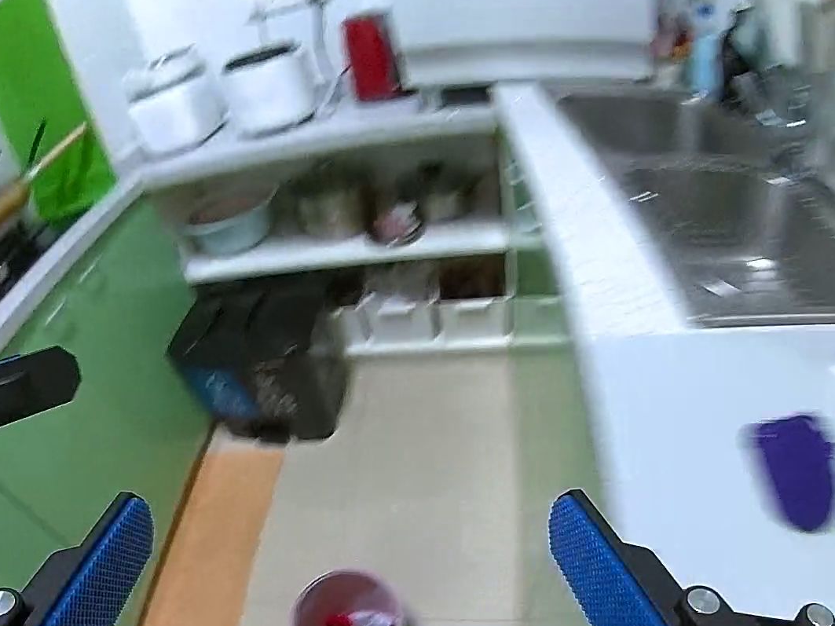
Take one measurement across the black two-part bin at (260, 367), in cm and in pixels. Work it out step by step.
Physical size: about 47.3 cm
Edges: (250, 281), (265, 441)
Size in the image = sqrt((265 - 250)^2 + (441 - 281)^2) = 161 px
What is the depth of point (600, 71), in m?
0.77
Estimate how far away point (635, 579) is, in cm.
7.1
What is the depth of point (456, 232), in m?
1.23
